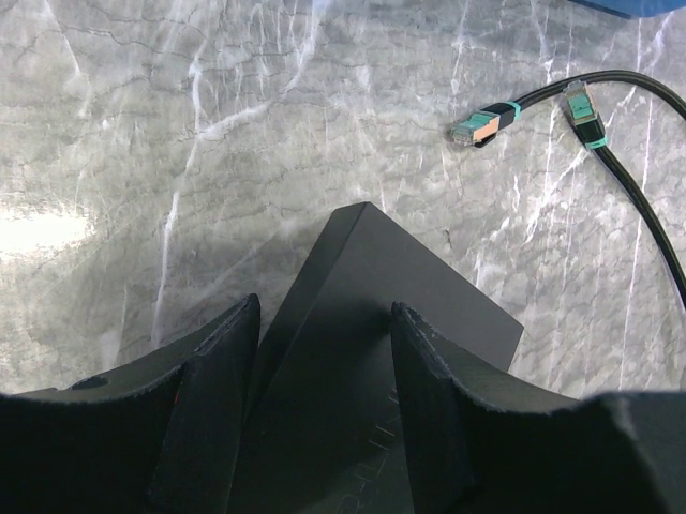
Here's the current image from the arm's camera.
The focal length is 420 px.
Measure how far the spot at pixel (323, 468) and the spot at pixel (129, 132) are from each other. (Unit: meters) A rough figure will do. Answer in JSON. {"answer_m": 0.13}
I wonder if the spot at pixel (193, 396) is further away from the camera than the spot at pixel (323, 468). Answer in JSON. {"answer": false}
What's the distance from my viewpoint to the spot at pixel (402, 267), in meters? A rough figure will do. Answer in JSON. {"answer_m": 0.15}
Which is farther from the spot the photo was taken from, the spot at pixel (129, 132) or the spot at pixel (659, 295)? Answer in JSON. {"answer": "spot at pixel (659, 295)"}
